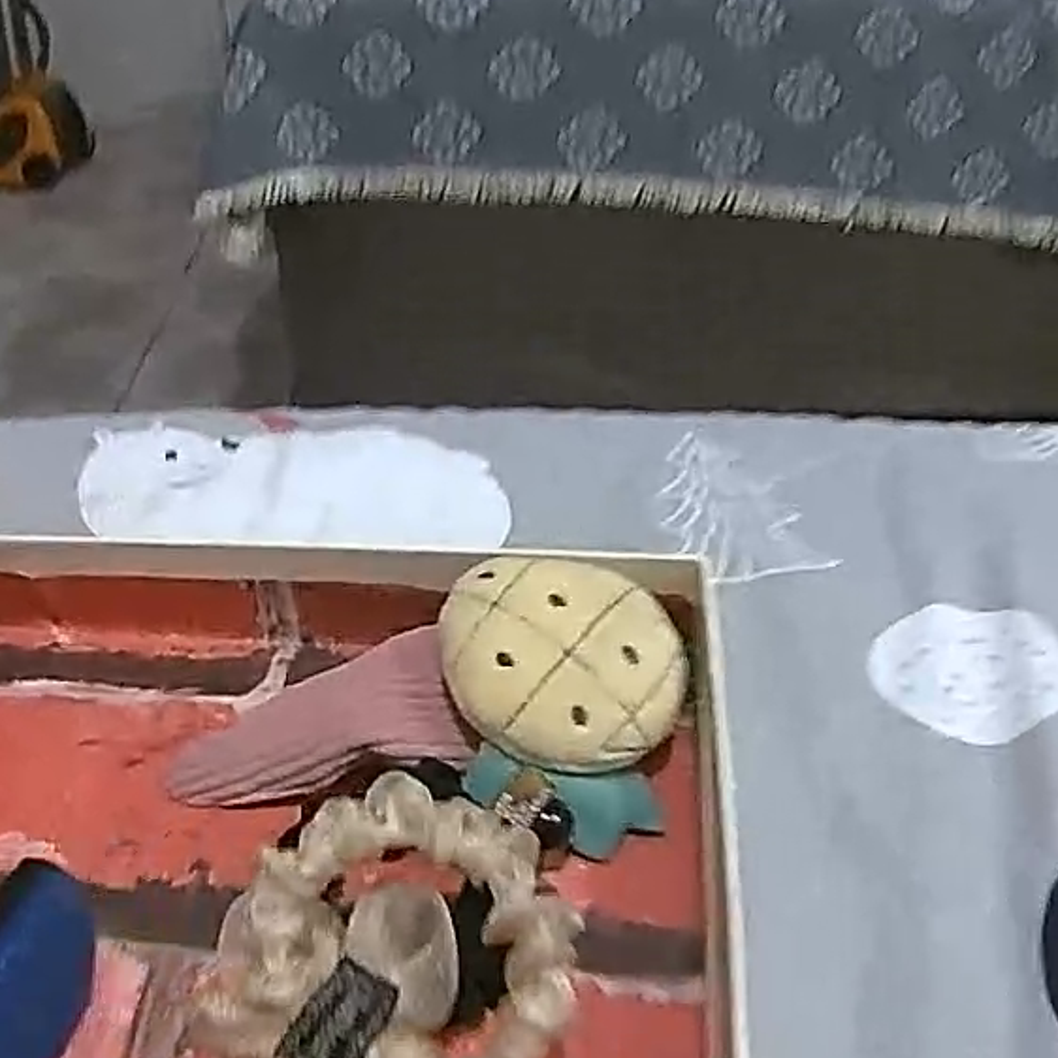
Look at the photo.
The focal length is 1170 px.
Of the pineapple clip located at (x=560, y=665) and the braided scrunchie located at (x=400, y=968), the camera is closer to the braided scrunchie.
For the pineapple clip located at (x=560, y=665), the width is 0.054 m.
